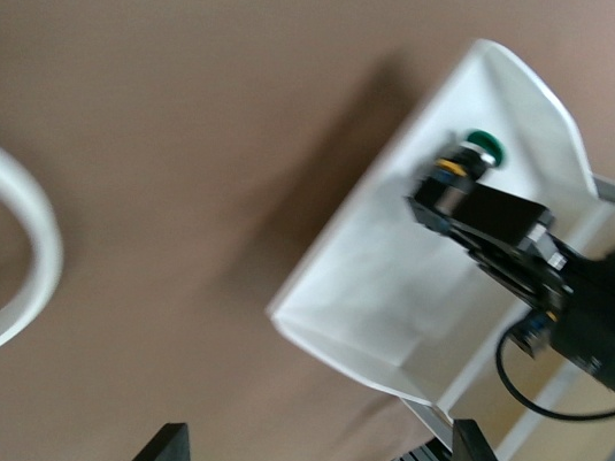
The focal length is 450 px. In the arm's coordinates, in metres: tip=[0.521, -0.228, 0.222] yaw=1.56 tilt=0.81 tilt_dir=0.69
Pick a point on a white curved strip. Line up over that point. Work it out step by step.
White curved strip: pixel (5, 177)
Going straight down, the gripper lands at: (151, 187)
Error right in the image ≈ -0.075 m
Error up in the image ≈ 0.037 m
Image right, in the arm's axes = (cos(yaw), sin(yaw)) = (cos(1.56), sin(1.56)) = (0.011, 1.000)
Image up, in the arm's axes = (-sin(yaw), cos(yaw)) = (-1.000, 0.011)
Move = error right * image right + error up * image up = -0.075 * (0.011, 1.000) + 0.037 * (-1.000, 0.011) = (-0.038, -0.075) m
Goal = tip + move = (0.521, -0.228) + (-0.038, -0.075) = (0.483, -0.303) m
Length of the move = sqrt((-0.038)^2 + (-0.075)^2) = 0.084 m
Lined up before moving (within 0.02 m)? 0.084 >= 0.02, so no
